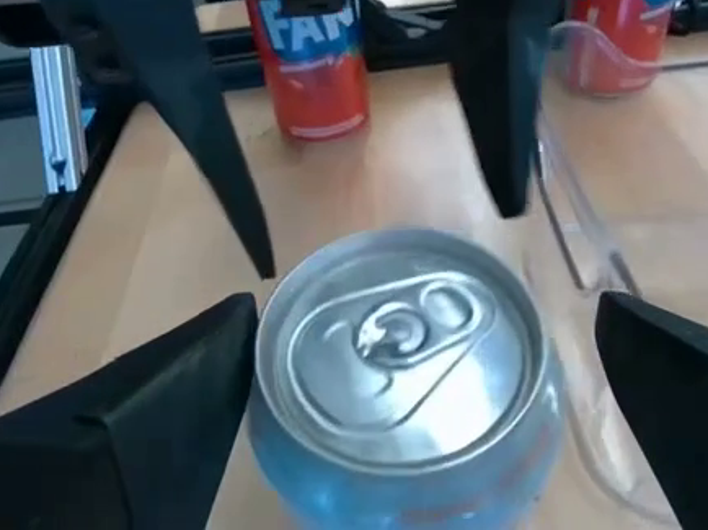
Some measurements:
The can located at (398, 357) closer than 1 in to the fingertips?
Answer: Yes.
